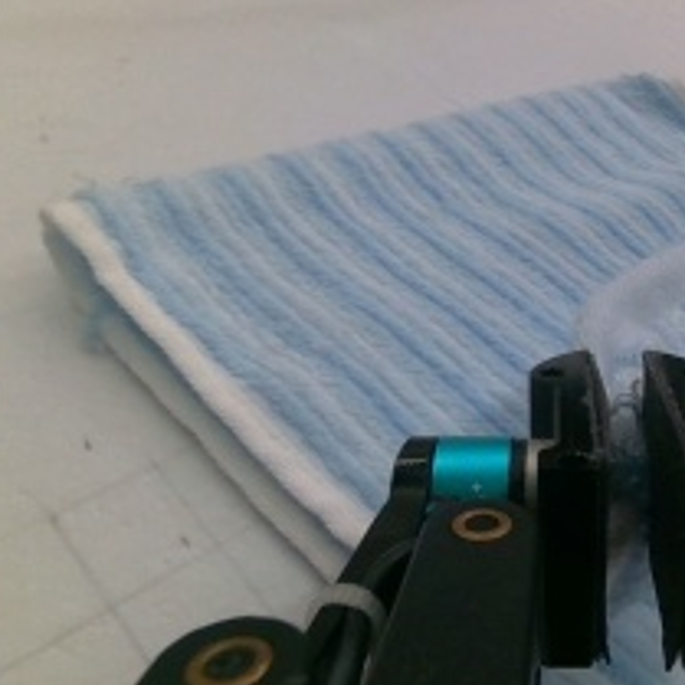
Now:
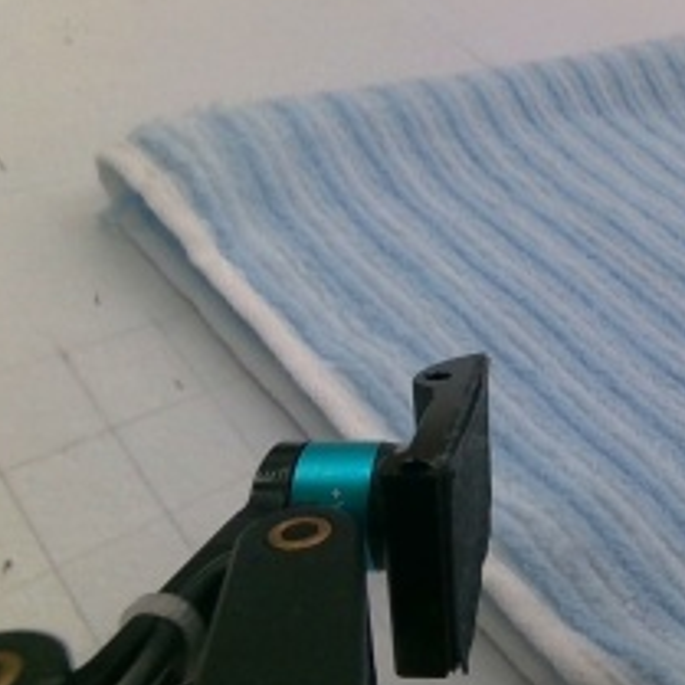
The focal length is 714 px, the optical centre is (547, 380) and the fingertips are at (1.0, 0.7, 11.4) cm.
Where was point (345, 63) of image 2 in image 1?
[323, 122]
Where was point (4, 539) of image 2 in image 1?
out of view
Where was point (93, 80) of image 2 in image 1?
[72, 180]
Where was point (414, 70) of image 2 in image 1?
[386, 121]
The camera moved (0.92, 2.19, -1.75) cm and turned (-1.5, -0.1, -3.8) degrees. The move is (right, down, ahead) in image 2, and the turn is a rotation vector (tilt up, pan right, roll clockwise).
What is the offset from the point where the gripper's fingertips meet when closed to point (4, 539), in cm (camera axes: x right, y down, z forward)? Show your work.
Same point in image 1: out of view, so can't triangulate
Depth ≈ 12.4 cm
Right of the camera = (x − centre x) × depth ÷ focal length = (4 − 547) × 12.4 ÷ 714 = -9.4 cm
Down from the camera = (y − centre y) × depth ÷ focal length = (539 − 380) × 12.4 ÷ 714 = 2.8 cm
From the fingertips = (right, down, depth) − fingertips = (-9.4, 2.8, 12.4) − (1.0, 0.7, 11.4) = (-10.4, 2.1, 1.0) cm
Would the fingertips close on that exact spot? no
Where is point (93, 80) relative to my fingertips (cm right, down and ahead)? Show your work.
Same point in image 1: (72, 180)
Lens distortion: small
With the camera's turn undone = (72, 180) rotated by (1.5, 0.1, 3.8) degrees = (85, 129)
Disparity in y = 129 − 80 = 49 px
Pixels from centre = 129 − 380 = -251 px
Depth = (focal length × move down − pixels from centre × move ahead) ÷ disparity = (714 × 2.19 − (-251) × (-1.75)) ÷ 49 = (1563.66 − 439.25) ÷ 49 = 1124.41 ÷ 49 = 22.9 cm
Right of the camera ≈ -14.8 cm
Down from the camera ≈ -9.7 cm
From the fingertips = (right, down, depth) − fingertips = (-14.8, -9.7, 22.9) − (1.0, 0.7, 11.4) = (-15.8, -10.4, 11.5) cm
Would the fingertips close on that exact spot? no
